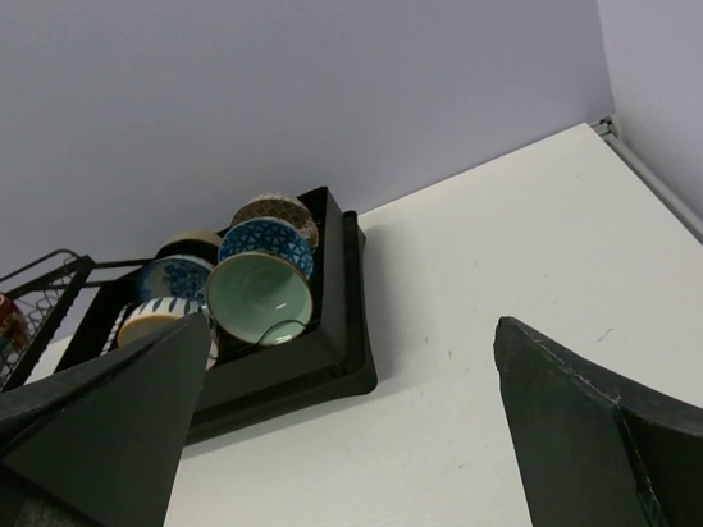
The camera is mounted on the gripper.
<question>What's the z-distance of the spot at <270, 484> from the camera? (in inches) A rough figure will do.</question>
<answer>~20 inches</answer>
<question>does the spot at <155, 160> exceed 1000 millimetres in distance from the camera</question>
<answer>No</answer>
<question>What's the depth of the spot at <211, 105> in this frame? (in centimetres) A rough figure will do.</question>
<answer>~68 centimetres</answer>
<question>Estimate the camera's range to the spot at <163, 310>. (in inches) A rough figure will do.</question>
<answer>~22 inches</answer>
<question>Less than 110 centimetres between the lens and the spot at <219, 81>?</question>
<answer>Yes</answer>
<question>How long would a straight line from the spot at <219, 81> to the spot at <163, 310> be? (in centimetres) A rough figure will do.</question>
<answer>~31 centimetres</answer>
